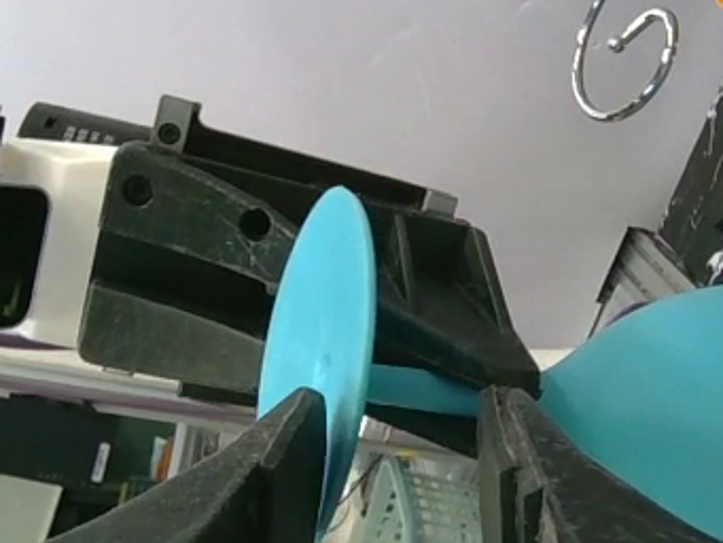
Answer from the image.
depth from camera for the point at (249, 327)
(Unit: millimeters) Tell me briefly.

From where the picture was taken, the point at (249, 327) is about 221 mm away.

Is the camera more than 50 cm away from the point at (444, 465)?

Yes

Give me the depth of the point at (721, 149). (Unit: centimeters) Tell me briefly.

Measured from the camera, the point at (721, 149) is 77.1 cm away.

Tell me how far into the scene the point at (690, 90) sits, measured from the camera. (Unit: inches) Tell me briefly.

The point at (690, 90) has a depth from the camera of 32.1 in.

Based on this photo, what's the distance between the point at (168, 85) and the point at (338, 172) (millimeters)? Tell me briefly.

The distance from the point at (168, 85) to the point at (338, 172) is 582 mm.

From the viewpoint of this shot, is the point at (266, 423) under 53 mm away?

No

